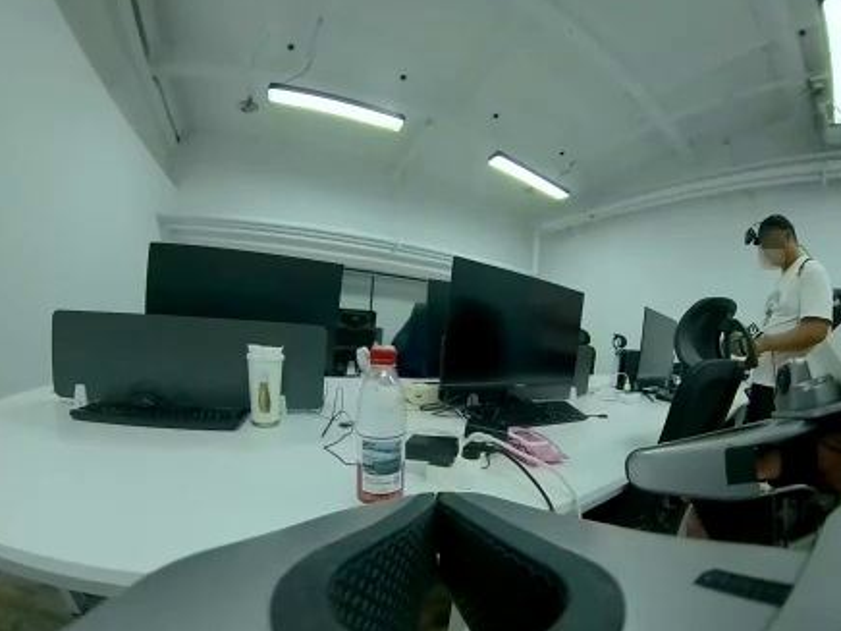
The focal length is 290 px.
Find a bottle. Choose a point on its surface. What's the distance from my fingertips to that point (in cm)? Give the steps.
Where the fingertips would meet: at (446, 489), depth: about 11.0 cm
Bottle: at (380, 429), depth: about 33.0 cm
Forward = object depth - fingertip depth = 33.0 - 11.0 = 22.0 cm
Right of the fingertips: about -6.1 cm
Down from the fingertips: about 3.2 cm
Straight-line distance = sqrt(forward^2 + right^2 + down^2) = sqrt(22.0^2 + (-6.1)^2 + 3.2^2) = 23.1 cm
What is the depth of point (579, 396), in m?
1.312
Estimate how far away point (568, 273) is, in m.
3.917
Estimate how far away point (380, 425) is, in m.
0.330
